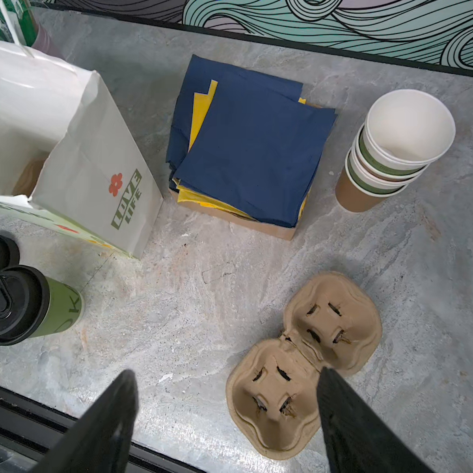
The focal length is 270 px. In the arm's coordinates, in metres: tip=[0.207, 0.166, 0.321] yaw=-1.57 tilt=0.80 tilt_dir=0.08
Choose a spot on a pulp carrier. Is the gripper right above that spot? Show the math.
Pulp carrier: at (303, 360)
Spot straight below the gripper: (239, 342)
Offset right in the image ~ 0.077 m
Offset up in the image ~ -0.015 m
Image right, in the arm's axes = (cos(yaw), sin(yaw)) = (cos(-1.57), sin(-1.57)) = (0.001, -1.000)
Image up, in the arm's axes = (-sin(yaw), cos(yaw)) = (1.000, 0.001)
Move = offset right * image right + offset up * image up = 0.077 * (0.001, -1.000) + (-0.015) * (1.000, 0.001) = (-0.015, -0.077) m
New position = tip + move = (0.207, 0.166) + (-0.015, -0.077) = (0.192, 0.089) m
Distance to move = sqrt((-0.015)**2 + (-0.077)**2) = 0.078 m
Lined up (within 0.02 m)? 0.078 >= 0.02, so no
